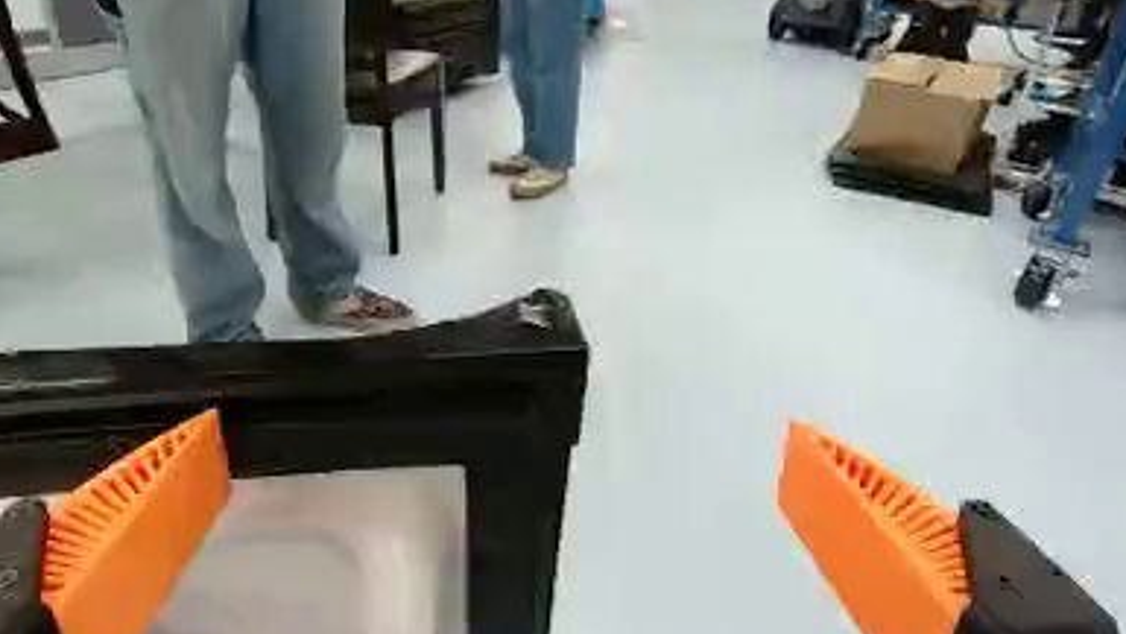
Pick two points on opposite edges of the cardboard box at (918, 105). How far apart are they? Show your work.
Actual size ≈ 38.9 cm
Edges: (868, 89), (981, 127)
Size in pixels = √((981 - 868)² + (127 - 89)²) = 119 px
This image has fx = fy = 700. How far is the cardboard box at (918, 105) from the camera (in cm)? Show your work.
Depth = focal length · actual size / size in pixels = 700 · 38.9 / 119 = 228.8 cm
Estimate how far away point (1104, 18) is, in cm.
353.1
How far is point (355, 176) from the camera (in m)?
2.264
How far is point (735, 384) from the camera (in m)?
1.470
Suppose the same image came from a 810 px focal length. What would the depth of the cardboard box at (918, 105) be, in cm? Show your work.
Depth = focal length · actual size / size in pixels = 810 · 38.9 / 119 = 264.8 cm
